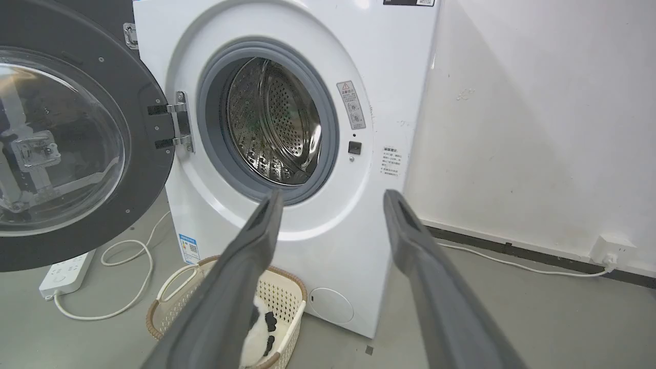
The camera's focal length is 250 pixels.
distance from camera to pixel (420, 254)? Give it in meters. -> It's about 0.08 meters away.
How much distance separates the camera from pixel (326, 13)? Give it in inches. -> I'd say 15 inches.
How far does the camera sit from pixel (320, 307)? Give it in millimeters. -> Close to 617 millimeters.
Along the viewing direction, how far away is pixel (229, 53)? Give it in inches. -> Maybe 19 inches.
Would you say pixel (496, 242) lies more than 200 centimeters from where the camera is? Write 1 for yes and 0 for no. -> 0
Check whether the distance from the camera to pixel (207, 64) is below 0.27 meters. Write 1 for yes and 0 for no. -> 0
